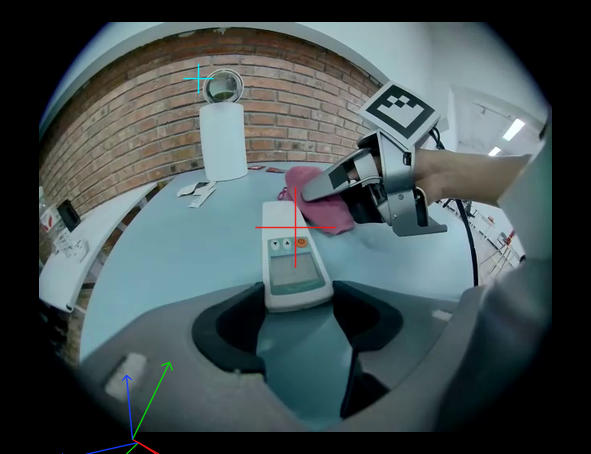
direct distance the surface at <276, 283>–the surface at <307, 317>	38mm
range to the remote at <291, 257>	114mm
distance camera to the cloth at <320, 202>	168mm
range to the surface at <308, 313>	85mm
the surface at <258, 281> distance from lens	97mm
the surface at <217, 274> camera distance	102mm
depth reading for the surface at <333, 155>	699mm
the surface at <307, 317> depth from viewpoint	82mm
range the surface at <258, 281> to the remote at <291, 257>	38mm
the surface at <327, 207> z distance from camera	165mm
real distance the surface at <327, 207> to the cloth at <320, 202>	13mm
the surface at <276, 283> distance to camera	93mm
